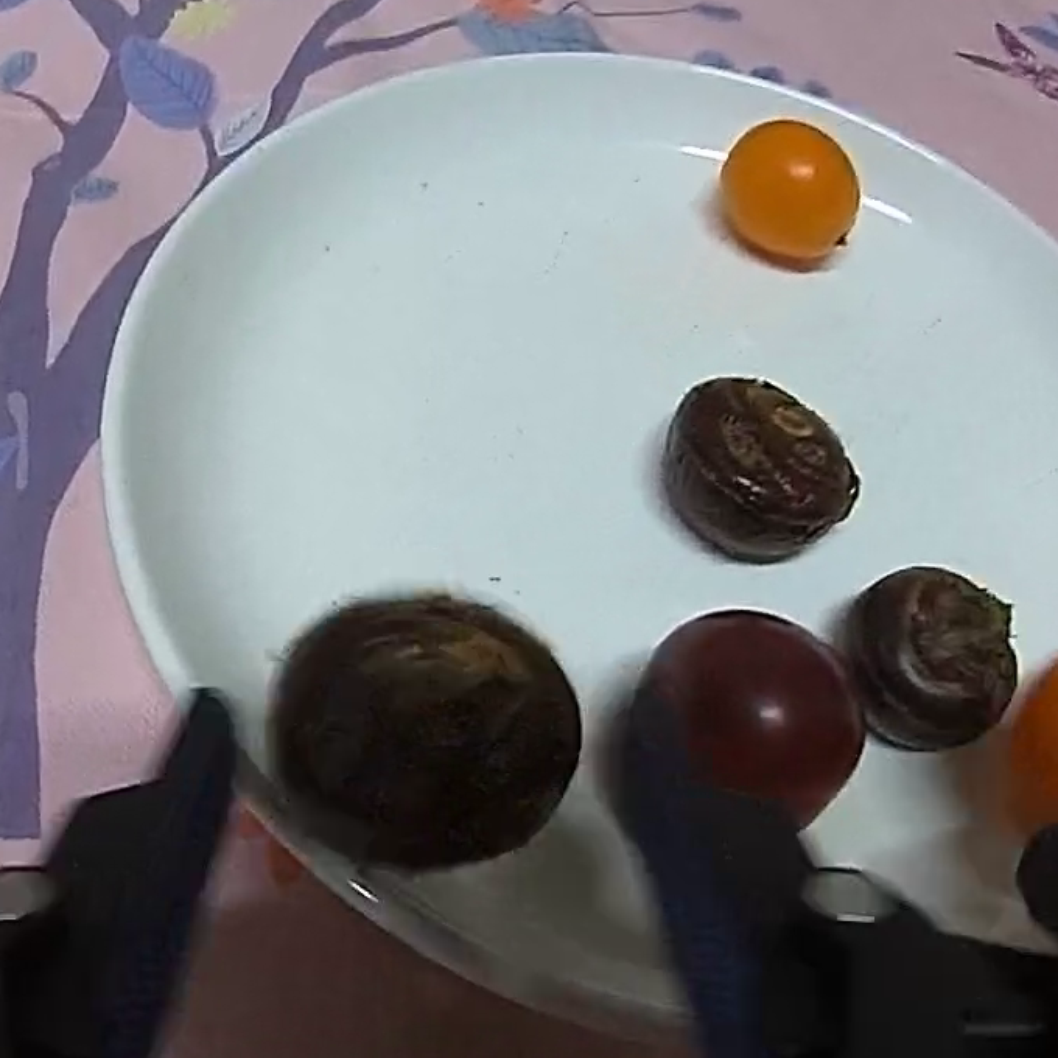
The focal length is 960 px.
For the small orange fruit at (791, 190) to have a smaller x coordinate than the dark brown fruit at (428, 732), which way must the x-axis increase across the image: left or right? left
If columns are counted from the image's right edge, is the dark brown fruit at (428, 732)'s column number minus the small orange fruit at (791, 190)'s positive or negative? positive
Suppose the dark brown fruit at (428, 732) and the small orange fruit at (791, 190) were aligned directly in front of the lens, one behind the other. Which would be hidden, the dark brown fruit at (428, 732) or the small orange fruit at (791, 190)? the small orange fruit
